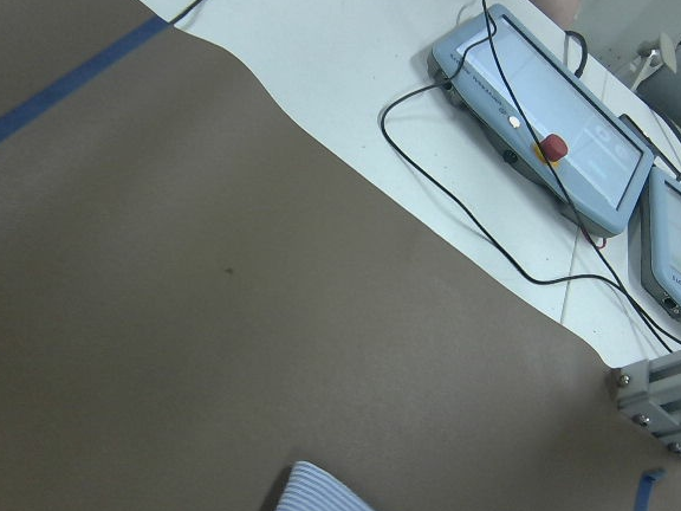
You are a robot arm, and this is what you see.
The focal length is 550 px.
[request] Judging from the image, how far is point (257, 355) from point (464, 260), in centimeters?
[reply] 16.3
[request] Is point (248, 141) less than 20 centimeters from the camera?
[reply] No.
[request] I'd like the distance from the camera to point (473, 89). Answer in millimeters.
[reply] 621
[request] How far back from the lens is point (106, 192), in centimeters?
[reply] 26.0
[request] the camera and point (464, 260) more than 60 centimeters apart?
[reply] No.
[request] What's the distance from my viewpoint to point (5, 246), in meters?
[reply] 0.225
